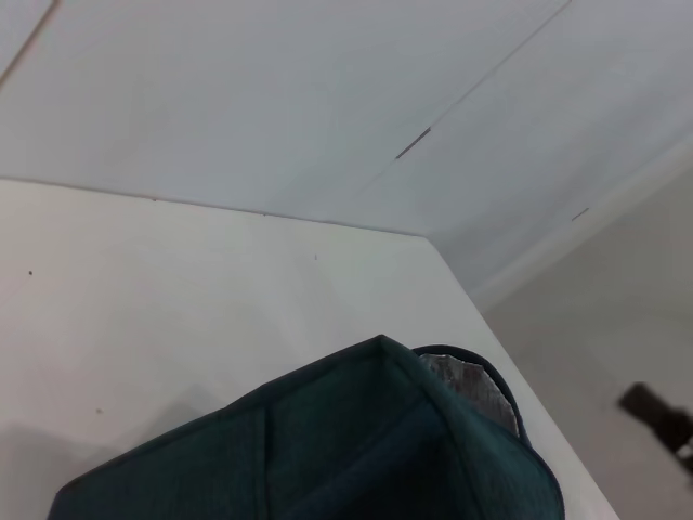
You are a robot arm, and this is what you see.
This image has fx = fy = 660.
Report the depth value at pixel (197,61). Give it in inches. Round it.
Pixel (197,61) sits about 15 inches away.
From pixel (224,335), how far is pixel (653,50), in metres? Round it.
It's about 0.55 metres.
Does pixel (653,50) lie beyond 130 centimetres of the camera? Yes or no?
No.
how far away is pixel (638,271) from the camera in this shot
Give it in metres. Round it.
Estimated at 1.41 metres.
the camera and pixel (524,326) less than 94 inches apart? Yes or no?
Yes.
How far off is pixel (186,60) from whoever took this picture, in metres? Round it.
About 0.39 metres.
